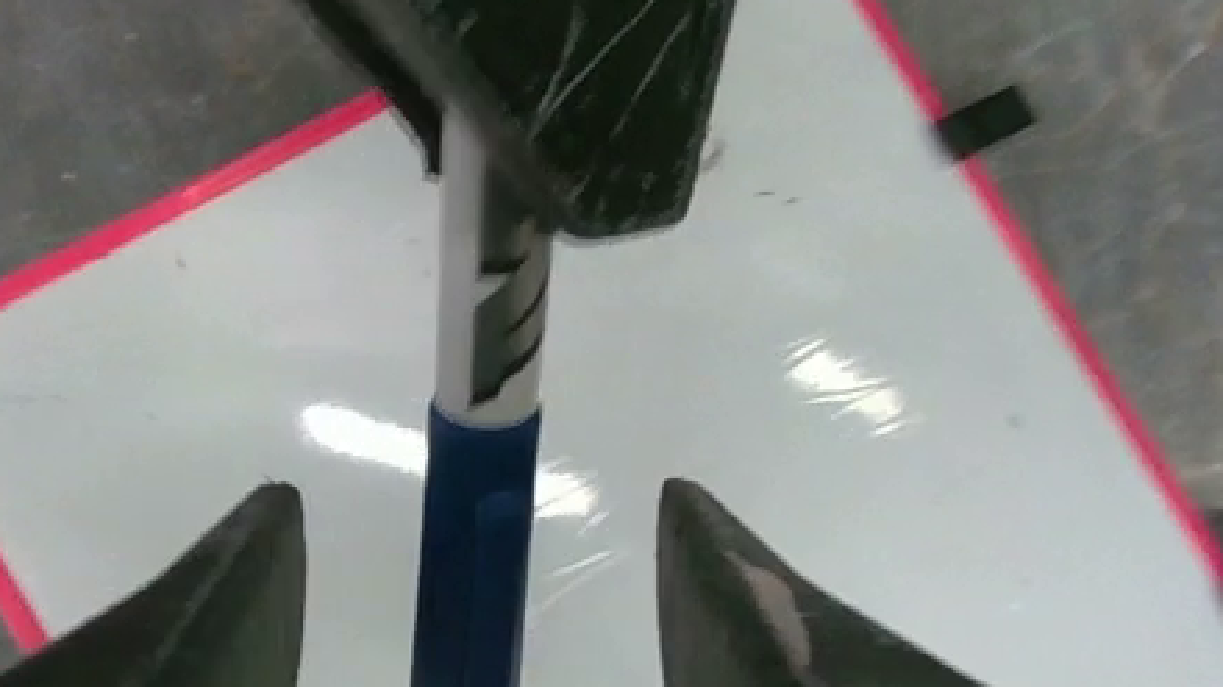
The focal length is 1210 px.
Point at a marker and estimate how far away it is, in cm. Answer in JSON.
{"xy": [496, 240], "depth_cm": 10.1}
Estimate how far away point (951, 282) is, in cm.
33.3
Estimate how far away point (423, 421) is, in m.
0.288
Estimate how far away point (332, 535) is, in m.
0.277
